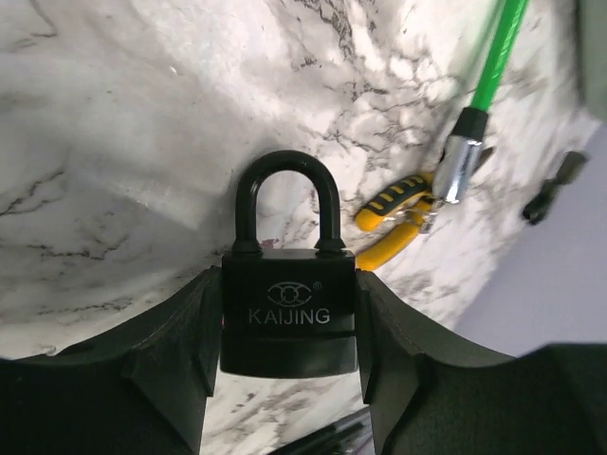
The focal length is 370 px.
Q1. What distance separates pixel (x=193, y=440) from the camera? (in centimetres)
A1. Its depth is about 10.4 cm.

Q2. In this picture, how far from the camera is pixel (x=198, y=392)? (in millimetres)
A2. It's roughly 109 mm from the lens.

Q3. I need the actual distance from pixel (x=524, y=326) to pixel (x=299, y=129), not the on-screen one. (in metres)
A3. Straight line: 0.638 m.

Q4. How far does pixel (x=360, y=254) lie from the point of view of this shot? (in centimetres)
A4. Depth: 25.2 cm.

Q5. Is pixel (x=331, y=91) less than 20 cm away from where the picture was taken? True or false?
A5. true

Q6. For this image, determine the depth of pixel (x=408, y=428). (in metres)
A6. The depth is 0.072 m.

